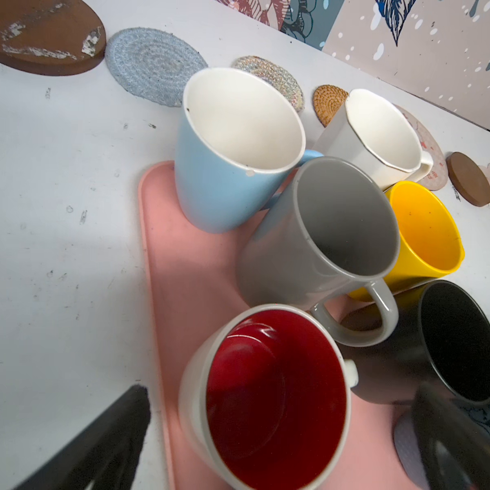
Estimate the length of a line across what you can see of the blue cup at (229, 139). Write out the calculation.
Physical size ≈ 10.0 cm
Edges: (176, 187), (281, 93)
Size in pixels = √((281 − 176)² + (187 − 93)²) = 141 px
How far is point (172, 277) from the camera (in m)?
0.22
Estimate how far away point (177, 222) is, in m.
0.24
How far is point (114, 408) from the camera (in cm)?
8.0
